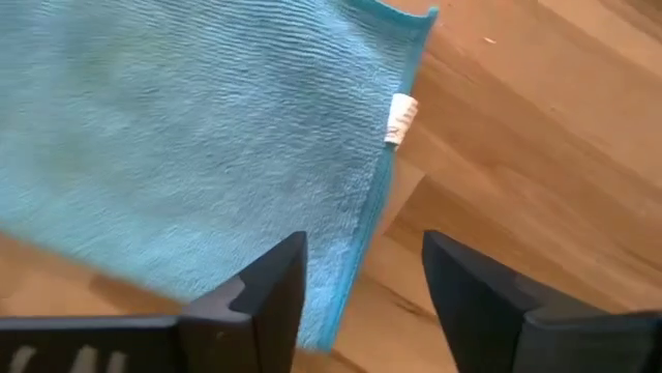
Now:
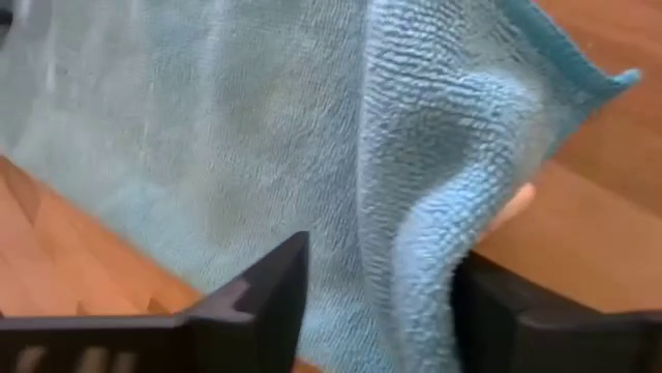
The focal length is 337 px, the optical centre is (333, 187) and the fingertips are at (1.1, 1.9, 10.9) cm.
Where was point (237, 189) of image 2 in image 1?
[78, 136]
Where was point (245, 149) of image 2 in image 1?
[90, 100]
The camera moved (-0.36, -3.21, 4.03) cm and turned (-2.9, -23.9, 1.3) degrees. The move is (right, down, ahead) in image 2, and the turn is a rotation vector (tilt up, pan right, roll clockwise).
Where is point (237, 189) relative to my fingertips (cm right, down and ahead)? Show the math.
In image 1: (78, 136)
Lens distortion: small
Corrected for the turn = (78, 136) rotated by (2.9, 23.9, -1.3) degrees = (252, 133)
Shift in y = 133 − 189 = -56 px
Pixels from centre = 133 − 187 = -54 px
Depth = (focal length × move down − pixels from centre × move ahead) / shift = (337 × (-3.21) − (-54) × 4.03) / (-56) = (-1081.77 − (-217.62)) / (-56) = -864.15 / (-56) = 15.4 cm
Right of the camera = (x − centre x) × depth / focal length = (237 − 333) × 15.4 / 337 = -4.4 cm
Down from the camera = (y − centre y) × depth / focal length = (189 − 187) × 15.4 / 337 = 0.1 cm
Offset = (right, down, depth) − fingertips = (-4.4, 0.1, 15.4) − (1.1, 1.9, 10.9) = (-5.5, -1.8, 4.5) cm
Between the fingers? no
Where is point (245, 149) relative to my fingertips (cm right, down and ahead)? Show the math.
In image 1: (90, 100)
Lens distortion: small
Corrected for the turn = (90, 100) rotated by (2.9, 23.9, -1.3) degrees = (259, 101)
Shift in y = 101 − 149 = -48 px
Pixels from centre = 101 − 187 = -86 px
Depth = (focal length × move down − pixels from centre × move ahead) / shift = (337 × (-3.21) − (-86) × 4.03) / (-48) = (-1081.77 − (-346.58)) / (-48) = -735.19 / (-48) = 15.3 cm
Right of the camera = (x − centre x) × depth / focal length = (245 − 333) × 15.3 / 337 = -4.0 cm
Down from the camera = (y − centre y) × depth / focal length = (149 − 187) × 15.3 / 337 = -1.7 cm
Offset = (right, down, depth) − fingertips = (-4.0, -1.7, 15.3) − (1.1, 1.9, 10.9) = (-5.1, -3.6, 4.4) cm
Between the fingers? no
